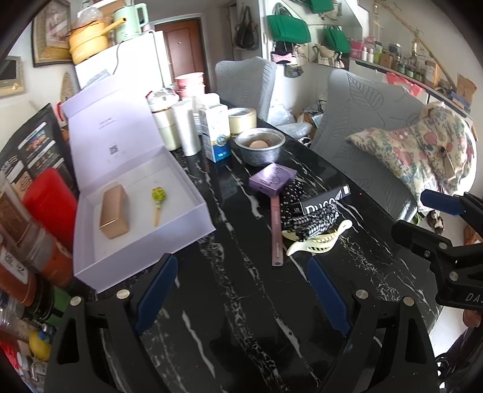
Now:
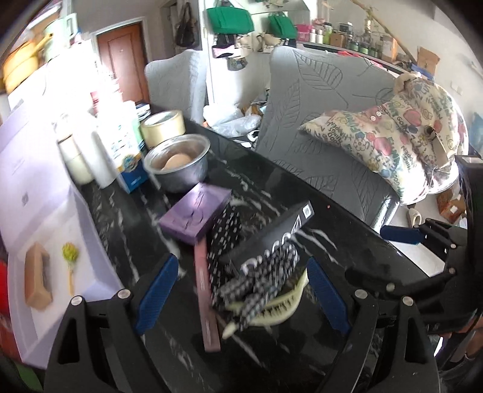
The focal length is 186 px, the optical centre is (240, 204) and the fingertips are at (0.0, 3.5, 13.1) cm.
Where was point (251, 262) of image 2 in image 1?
[311, 207]
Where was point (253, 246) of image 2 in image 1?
[312, 200]
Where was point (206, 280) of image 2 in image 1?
[279, 218]
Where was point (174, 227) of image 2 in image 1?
[260, 184]
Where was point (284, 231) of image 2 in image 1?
[331, 196]
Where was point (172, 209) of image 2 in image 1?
[256, 175]
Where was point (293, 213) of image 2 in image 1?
[337, 188]
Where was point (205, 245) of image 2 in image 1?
[278, 199]
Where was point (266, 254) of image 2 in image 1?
[319, 206]
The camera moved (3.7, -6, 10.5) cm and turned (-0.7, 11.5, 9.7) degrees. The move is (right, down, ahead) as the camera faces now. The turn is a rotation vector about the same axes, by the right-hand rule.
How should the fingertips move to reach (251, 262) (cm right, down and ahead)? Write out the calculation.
In image 1: (311, 207)
Lens distortion: small
Corrected for the turn = (311, 207) rotated by (0.7, -11.5, -9.7) degrees = (270, 196)
Shift in y = 196 - 262 = -66 px
Pixels from centre = 196 - 204 = -8 px
Depth = (focal length * move down - pixels from centre * move ahead) / shift = (186 * (-6) - (-8) * 10.5) / (-66) = (-1116 - (-84)) / (-66) = -1032 / (-66) = 15.6 cm
Right of the camera ≈ 0.9 cm
Down from the camera ≈ 5.0 cm
From the fingertips = (right, down, depth) - fingertips = (0.9, 5.0, 15.6) - (0.0, 3.5, 13.1) = (0.9, 1.5, 2.5) cm
Between the fingers? no
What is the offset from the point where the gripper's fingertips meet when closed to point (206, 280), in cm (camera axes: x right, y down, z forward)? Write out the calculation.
In image 1: (279, 218)
Lens distortion: too large to triangulate
Estimated depth ≈ 16.6 cm
Right of the camera ≈ -3.3 cm
Down from the camera ≈ 7.3 cm
From the fingertips = (right, down, depth) - fingertips = (-3.3, 7.3, 16.6) - (0.0, 3.5, 13.1) = (-3.3, 3.8, 3.5) cm
Between the fingers? no
